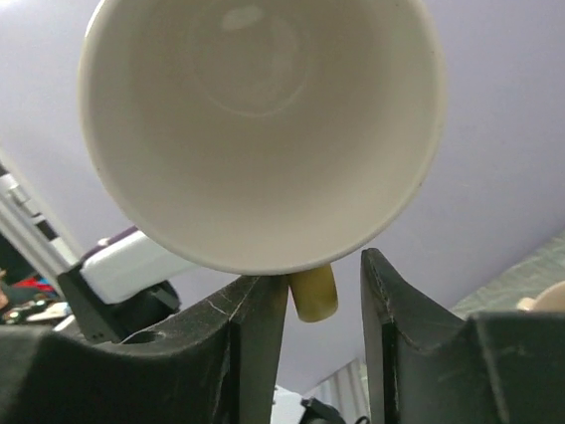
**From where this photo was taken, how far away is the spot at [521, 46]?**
About 68.6 cm.

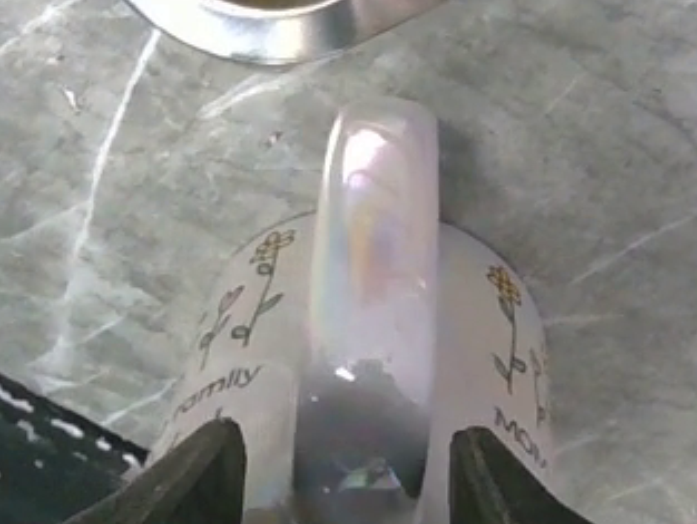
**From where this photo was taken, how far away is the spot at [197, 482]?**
About 11.5 cm.

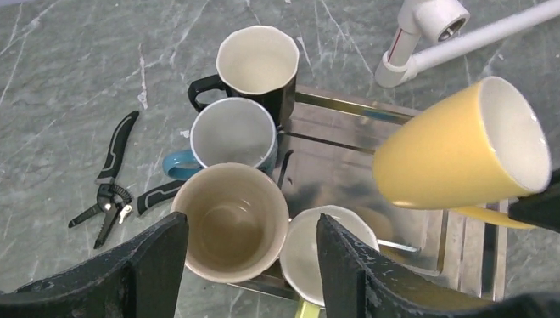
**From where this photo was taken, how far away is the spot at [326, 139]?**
About 46.3 cm.

